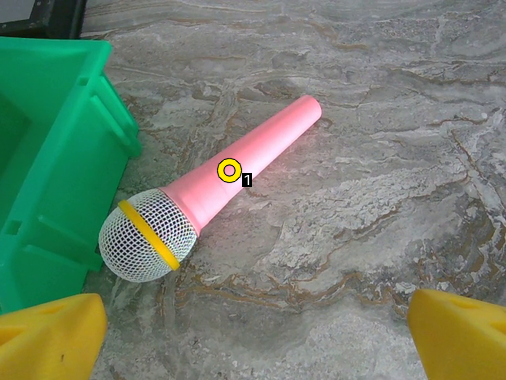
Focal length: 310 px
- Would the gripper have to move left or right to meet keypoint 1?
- left
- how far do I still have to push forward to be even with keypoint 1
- approximately 114 millimetres
